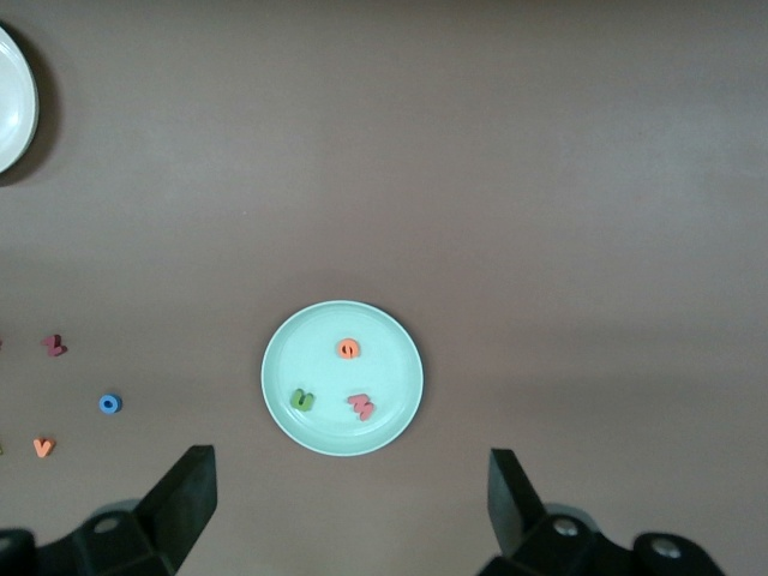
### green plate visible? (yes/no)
Yes.

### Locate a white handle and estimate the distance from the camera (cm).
No white handle in view, so I can't say.

